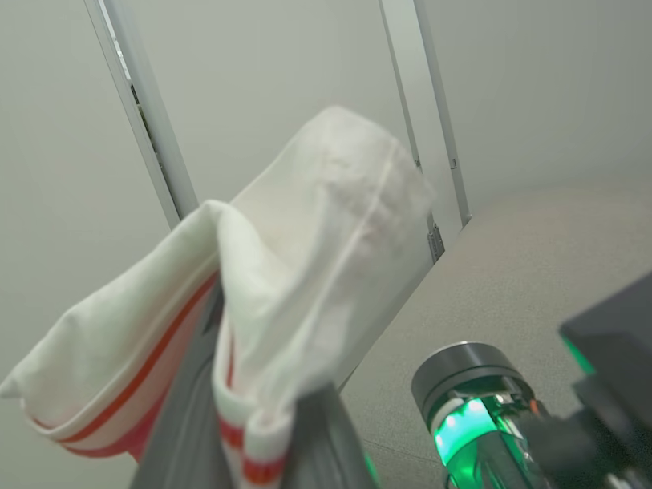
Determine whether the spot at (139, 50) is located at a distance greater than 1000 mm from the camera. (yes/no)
No.
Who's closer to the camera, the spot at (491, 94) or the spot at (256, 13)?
The spot at (256, 13).
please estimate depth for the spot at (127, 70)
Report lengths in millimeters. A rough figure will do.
576 mm.
